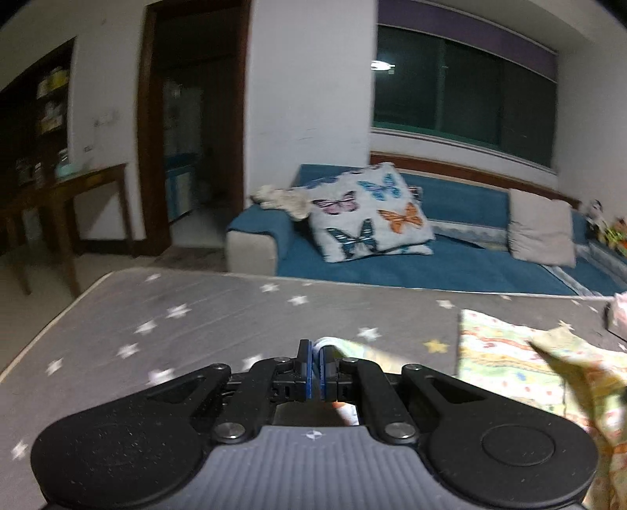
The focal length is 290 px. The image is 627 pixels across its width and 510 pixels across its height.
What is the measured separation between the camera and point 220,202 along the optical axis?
3372 millimetres

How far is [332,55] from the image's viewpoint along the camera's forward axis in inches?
55.81

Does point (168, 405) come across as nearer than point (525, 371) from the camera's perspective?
Yes

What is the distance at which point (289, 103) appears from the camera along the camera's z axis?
157.3cm

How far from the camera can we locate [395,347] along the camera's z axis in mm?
320

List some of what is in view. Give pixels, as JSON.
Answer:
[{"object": "wooden table", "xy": [66, 204]}]

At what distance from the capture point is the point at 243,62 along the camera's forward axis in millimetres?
1431

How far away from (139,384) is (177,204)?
301.2cm

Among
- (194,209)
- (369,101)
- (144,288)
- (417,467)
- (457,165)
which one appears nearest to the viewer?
(417,467)

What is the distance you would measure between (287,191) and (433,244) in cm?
84.4

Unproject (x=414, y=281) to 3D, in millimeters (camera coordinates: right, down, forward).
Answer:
(418, 24, 1184)

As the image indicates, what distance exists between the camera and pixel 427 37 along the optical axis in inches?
69.19

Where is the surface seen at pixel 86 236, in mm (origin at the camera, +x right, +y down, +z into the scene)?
(-2094, -363, 2028)

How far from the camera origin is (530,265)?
1.45m

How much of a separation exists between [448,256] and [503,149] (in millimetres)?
1713

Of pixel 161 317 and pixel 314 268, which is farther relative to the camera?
pixel 314 268

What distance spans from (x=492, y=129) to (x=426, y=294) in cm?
263.7

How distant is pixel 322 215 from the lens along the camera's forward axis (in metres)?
1.36
